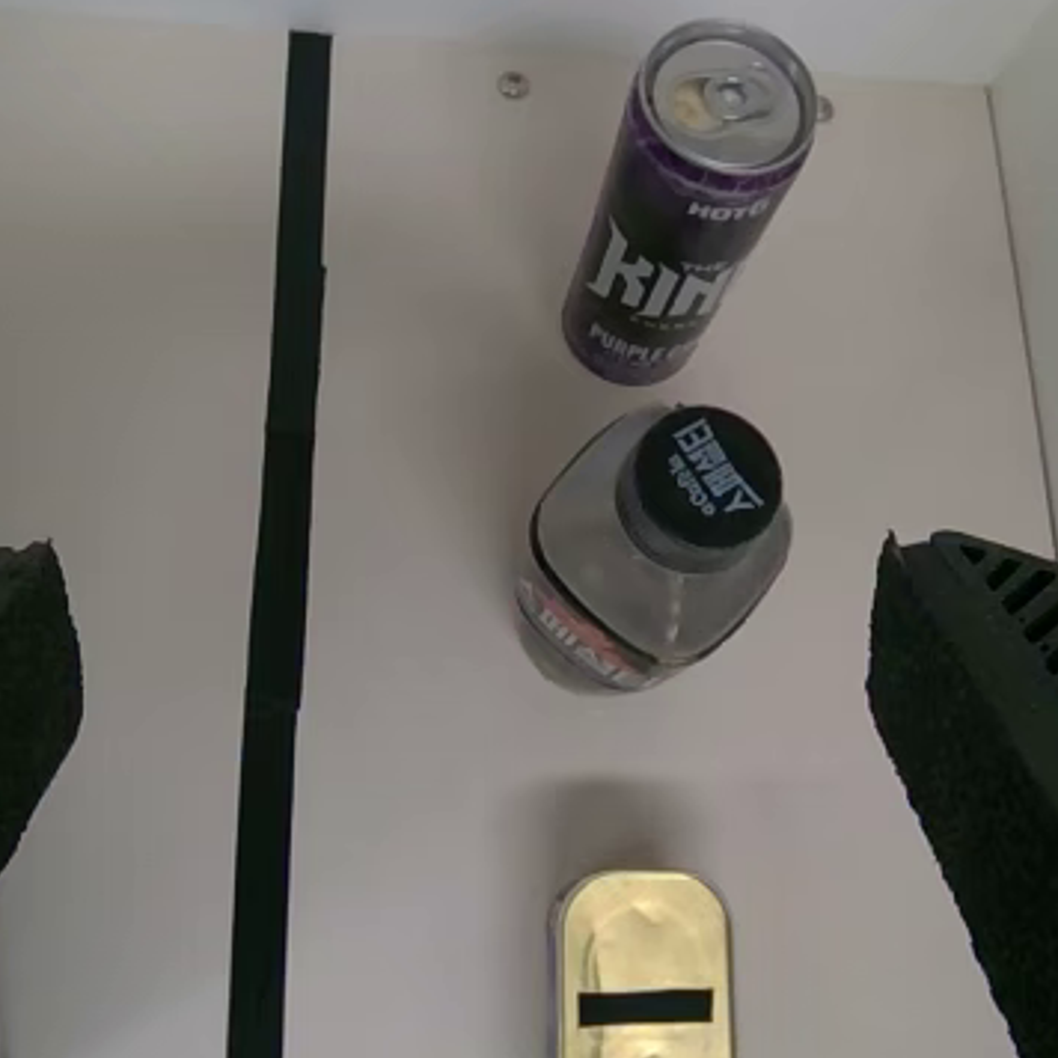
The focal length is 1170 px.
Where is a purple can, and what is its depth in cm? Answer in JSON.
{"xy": [690, 206], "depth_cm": 35.0}
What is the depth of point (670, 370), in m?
0.467
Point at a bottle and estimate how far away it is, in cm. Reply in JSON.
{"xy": [658, 548], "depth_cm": 29.0}
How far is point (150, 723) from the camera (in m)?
0.410
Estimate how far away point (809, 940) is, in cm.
41.9
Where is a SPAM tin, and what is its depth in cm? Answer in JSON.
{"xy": [646, 1050], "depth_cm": 35.8}
